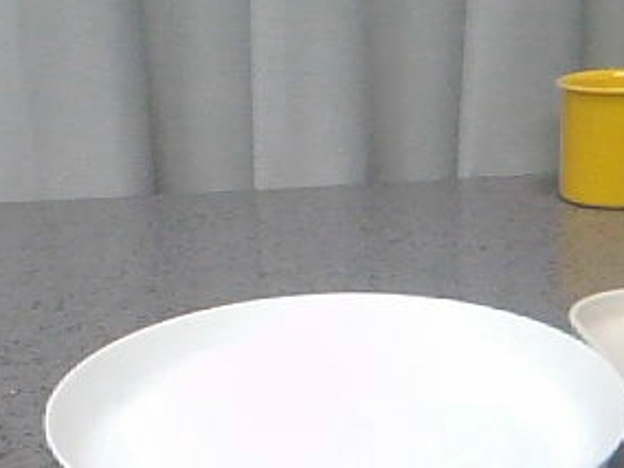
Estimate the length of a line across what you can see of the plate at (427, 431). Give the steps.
Physical size ≈ 17.2 cm
Edges: (47, 436), (622, 436)
Size in pixels = 622 - 47 = 575 px
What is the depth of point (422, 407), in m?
0.378
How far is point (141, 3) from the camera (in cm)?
67.4
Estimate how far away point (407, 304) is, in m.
0.427
